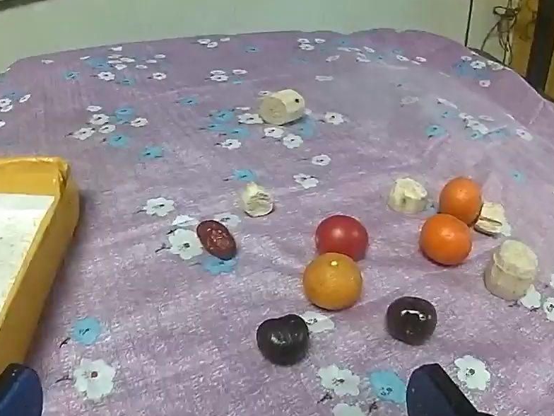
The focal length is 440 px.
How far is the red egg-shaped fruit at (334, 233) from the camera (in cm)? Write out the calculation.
True size ≈ 3.2 cm
Endpoints: (316, 230), (368, 241)
Size in pixels = √((368 − 316)² + (241 − 230)²) = 53 px
Depth = focal length × true size ÷ size in pixels = 440 × 3.2 ÷ 53 = 26.6 cm
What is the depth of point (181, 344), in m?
0.217
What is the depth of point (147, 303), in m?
0.239
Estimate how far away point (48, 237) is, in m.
0.238
